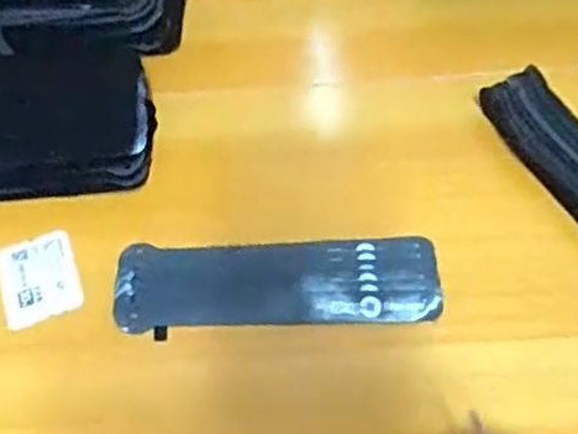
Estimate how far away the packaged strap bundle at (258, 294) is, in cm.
46.6
